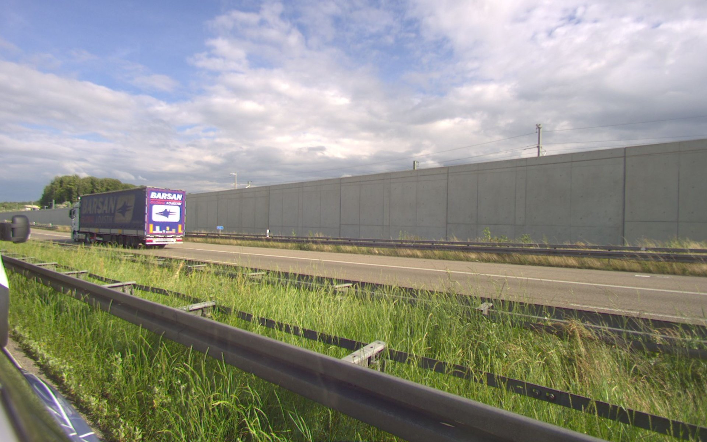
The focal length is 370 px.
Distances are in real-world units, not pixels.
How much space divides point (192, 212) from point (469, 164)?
60.4ft

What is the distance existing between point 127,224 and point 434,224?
21.4 metres

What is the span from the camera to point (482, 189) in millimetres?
24272

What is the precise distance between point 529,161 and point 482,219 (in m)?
4.48

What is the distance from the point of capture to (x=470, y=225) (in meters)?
24.7

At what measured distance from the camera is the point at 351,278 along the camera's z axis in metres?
11.2

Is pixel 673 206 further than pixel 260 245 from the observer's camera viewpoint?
No

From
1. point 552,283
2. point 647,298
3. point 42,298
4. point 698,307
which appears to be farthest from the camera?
point 552,283

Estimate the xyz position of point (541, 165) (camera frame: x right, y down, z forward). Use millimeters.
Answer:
(11598, -3146, 22066)

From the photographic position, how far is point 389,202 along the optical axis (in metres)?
29.0

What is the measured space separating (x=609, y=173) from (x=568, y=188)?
6.80 feet

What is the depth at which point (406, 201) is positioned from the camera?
27.9m

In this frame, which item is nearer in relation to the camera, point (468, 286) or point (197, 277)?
point (197, 277)

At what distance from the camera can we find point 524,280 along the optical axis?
37.3ft

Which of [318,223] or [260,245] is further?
[318,223]

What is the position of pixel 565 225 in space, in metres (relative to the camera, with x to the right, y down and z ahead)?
(12.51, 0.35, 21.16)

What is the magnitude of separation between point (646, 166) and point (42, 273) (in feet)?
79.8

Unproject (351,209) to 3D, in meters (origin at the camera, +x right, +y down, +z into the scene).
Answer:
(0.27, -0.88, 31.42)

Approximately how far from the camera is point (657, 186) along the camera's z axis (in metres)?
18.6

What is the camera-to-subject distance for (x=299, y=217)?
35.6m

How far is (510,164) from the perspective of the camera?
23149 mm

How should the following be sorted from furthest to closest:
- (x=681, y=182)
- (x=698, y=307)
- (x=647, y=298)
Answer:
1. (x=681, y=182)
2. (x=647, y=298)
3. (x=698, y=307)

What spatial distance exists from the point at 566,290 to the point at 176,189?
829 inches
